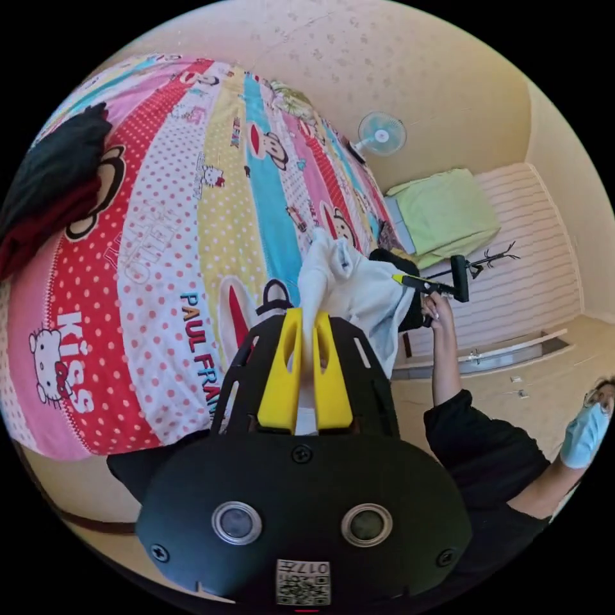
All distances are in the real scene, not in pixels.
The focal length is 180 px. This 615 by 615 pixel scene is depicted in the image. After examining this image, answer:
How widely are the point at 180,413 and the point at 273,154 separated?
0.73 meters

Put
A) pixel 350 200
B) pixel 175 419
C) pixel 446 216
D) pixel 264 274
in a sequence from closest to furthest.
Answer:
pixel 175 419
pixel 264 274
pixel 350 200
pixel 446 216

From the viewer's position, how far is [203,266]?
25.6 cm

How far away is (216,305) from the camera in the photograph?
261 millimetres

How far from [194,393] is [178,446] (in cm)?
9.2

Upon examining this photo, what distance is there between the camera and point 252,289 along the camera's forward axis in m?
0.32

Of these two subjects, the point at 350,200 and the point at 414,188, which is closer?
the point at 350,200

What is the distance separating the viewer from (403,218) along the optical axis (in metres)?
2.05

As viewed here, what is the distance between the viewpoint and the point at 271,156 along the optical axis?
450 millimetres

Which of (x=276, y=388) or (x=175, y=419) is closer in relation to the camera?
(x=276, y=388)

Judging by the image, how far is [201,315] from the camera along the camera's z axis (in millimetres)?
240

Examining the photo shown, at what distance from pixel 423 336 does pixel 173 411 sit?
10.370ft

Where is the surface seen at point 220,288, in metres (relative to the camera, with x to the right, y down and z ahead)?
(-0.149, -0.041, 0.272)

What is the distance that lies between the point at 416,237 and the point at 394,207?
1.717ft

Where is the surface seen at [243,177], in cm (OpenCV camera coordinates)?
(-16.7, -33.6, 35.3)

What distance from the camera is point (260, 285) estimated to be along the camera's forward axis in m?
0.34

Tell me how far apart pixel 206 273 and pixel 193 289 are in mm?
36

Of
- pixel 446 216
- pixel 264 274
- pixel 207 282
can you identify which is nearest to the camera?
pixel 207 282

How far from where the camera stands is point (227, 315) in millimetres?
272

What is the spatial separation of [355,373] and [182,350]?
0.24m

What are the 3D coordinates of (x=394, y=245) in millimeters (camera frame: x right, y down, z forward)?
(523, -435, 1024)

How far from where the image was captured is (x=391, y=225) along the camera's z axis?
3.699 ft

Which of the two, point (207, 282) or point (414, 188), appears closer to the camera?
point (207, 282)
